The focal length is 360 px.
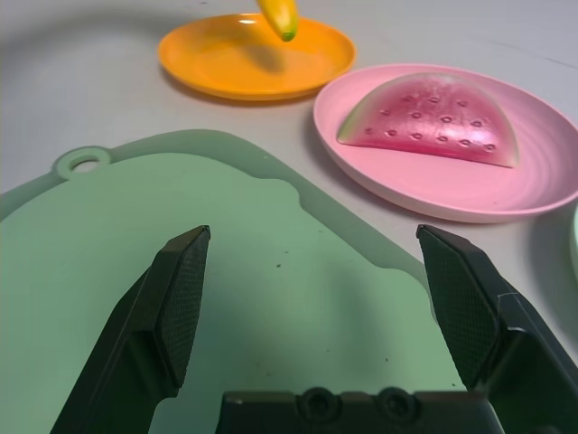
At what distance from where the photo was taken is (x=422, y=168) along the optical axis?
26.3 cm

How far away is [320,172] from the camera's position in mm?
271

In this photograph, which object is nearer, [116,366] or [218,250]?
[116,366]

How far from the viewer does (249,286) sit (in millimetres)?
197

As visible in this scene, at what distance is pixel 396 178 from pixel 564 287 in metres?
0.12

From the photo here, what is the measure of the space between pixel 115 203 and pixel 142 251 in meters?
0.04

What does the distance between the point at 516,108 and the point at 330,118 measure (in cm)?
15.4

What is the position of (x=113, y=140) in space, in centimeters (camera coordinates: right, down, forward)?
(-13.8, -6.1, 28.6)

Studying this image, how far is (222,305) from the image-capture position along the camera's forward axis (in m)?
0.19

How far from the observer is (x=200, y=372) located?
163 millimetres

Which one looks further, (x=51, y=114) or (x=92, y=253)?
(x=51, y=114)

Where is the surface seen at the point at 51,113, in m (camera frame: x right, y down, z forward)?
(-0.205, -0.090, 0.309)

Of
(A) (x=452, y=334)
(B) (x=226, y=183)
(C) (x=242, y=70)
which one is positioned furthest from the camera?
(C) (x=242, y=70)

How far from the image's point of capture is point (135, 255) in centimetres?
20.1

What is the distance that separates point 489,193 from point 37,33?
51.3cm

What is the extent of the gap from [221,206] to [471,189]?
0.564 ft

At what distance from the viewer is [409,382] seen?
16.3cm

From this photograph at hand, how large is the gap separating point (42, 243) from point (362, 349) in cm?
18.7

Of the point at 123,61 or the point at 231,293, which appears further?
the point at 123,61

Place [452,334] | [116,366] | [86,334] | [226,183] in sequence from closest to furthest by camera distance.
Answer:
[116,366] → [452,334] → [86,334] → [226,183]

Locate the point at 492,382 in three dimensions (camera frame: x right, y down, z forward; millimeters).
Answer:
(49, 39, 83)

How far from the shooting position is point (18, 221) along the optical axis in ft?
0.70

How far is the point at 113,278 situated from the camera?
0.19 m
